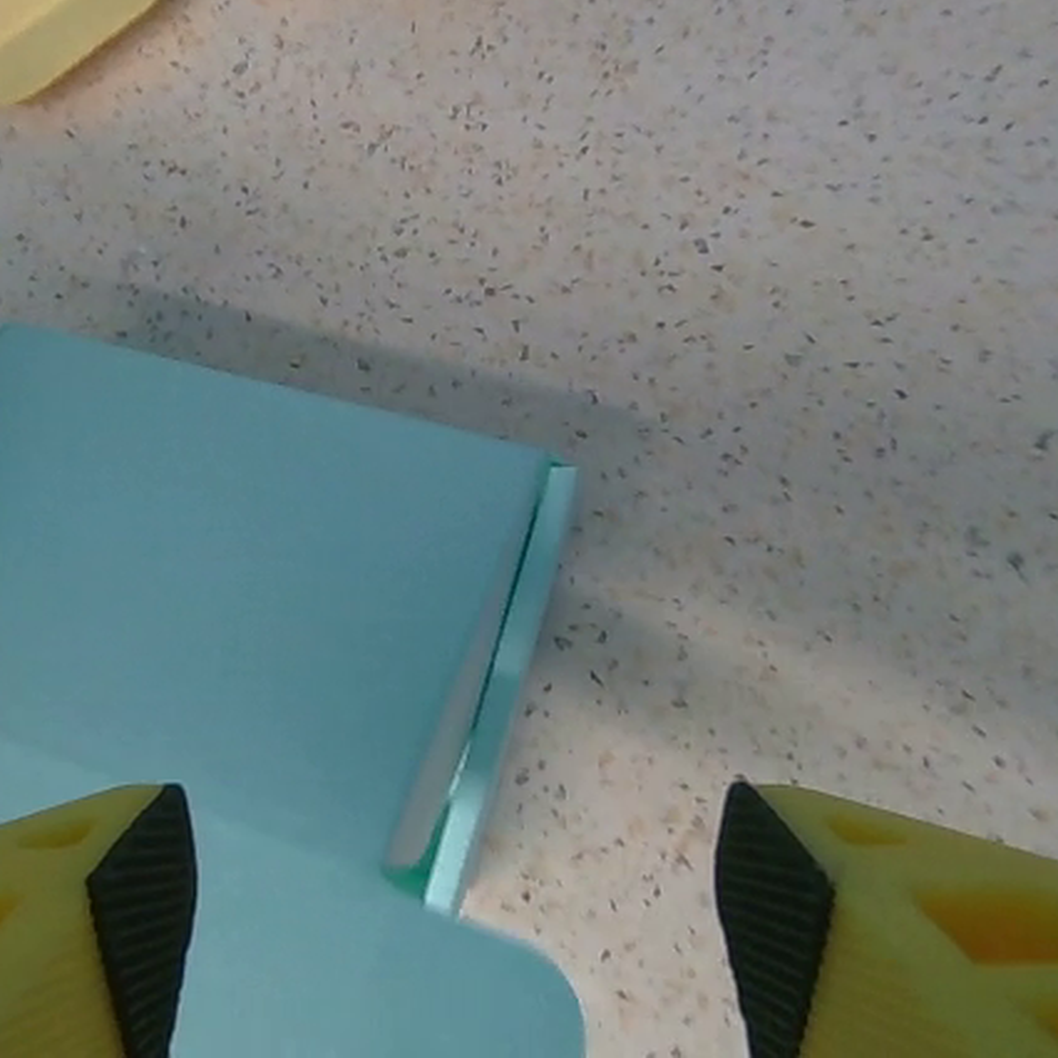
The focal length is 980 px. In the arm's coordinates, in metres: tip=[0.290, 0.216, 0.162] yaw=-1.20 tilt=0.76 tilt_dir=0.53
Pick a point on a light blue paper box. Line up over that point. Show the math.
Light blue paper box: pixel (145, 567)
Going straight down, the gripper lands at: (550, 786)
Error right in the image ≈ -0.071 m
Error up in the image ≈ 0.043 m
Image right, in the arm's axes = (cos(yaw), sin(yaw)) = (cos(-1.20), sin(-1.20)) = (0.362, -0.932)
Image up, in the arm's axes = (-sin(yaw), cos(yaw)) = (0.932, 0.362)
Move = error right × image right + error up × image up = -0.071 × (0.362, -0.932) + 0.043 × (0.932, 0.362) = (0.014, 0.082) m
Goal = tip + move = (0.290, 0.216) + (0.014, 0.082) = (0.304, 0.298) m
Length of the move = √(0.014² + 0.082²) = 0.083 m
Lined up to begin with (within 0.02 m)? 0.083 ≥ 0.02, so no
